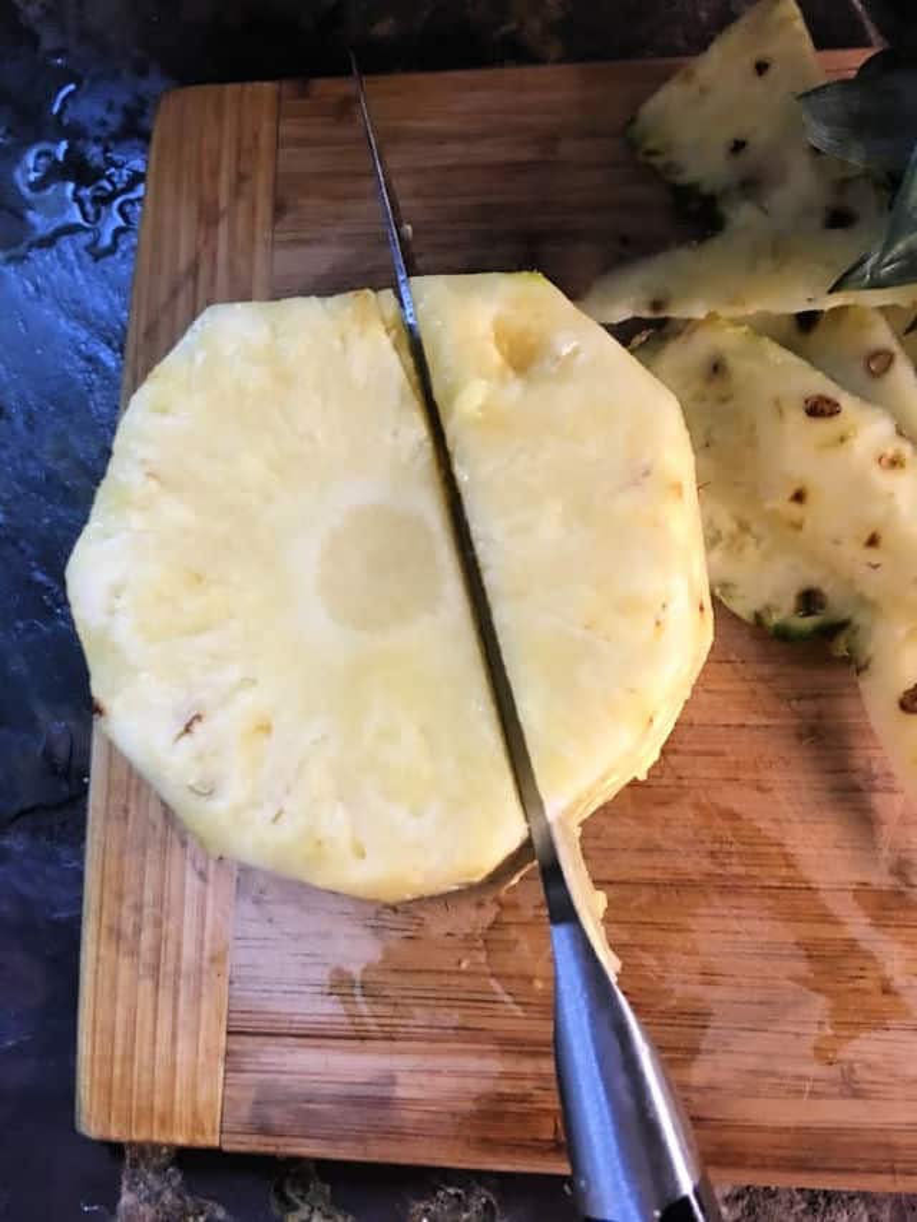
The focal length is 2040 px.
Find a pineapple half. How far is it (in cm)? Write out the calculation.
Pixel: (364, 589)
Edge pixels: (102, 722), (682, 430)
Span in pixels = sqrt((682 - 102)^2 + (722 - 430)^2) = 649 px
True span: about 11.5 cm
Distance from the camera = focal length * true span / span in pixels = 2040 * 11.5 / 649 = 36.1 cm
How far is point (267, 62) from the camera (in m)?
0.46
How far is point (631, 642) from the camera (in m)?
0.35
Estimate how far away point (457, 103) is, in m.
0.43
